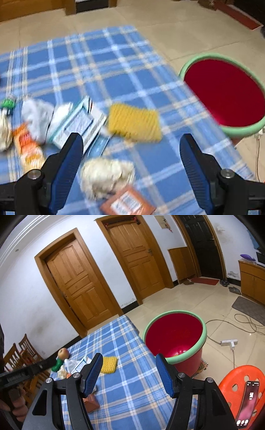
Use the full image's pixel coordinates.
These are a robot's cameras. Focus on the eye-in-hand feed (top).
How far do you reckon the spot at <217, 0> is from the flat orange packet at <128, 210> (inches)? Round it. ~120 in.
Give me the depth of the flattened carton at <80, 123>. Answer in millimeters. ~266 mm.
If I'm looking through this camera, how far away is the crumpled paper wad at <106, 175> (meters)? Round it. ~0.21 m.
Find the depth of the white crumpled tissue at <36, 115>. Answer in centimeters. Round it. ~23 cm.
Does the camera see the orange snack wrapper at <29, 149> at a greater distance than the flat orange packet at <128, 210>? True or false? True.
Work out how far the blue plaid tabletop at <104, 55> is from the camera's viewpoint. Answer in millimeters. ~419 mm.
